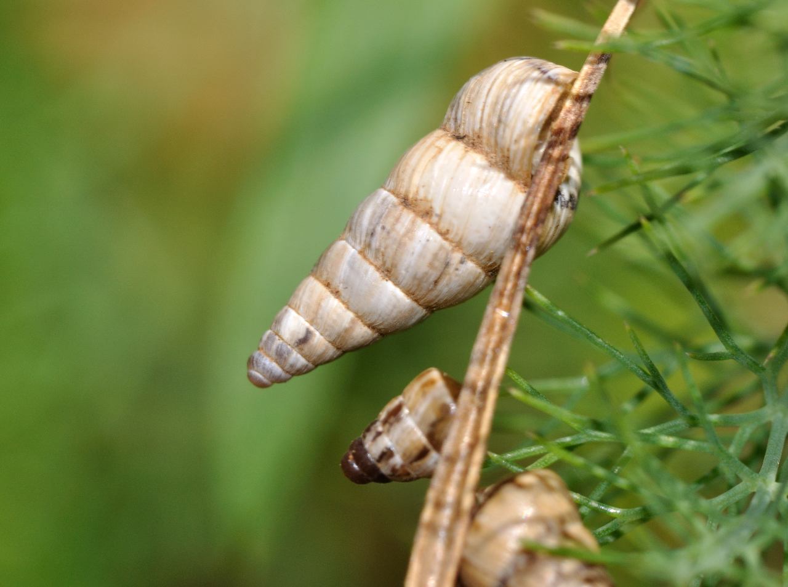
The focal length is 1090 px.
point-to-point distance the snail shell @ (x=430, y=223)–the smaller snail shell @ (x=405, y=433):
0.007 metres.
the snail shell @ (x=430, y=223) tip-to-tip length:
0.014 metres.
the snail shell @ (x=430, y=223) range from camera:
0.035 metres.
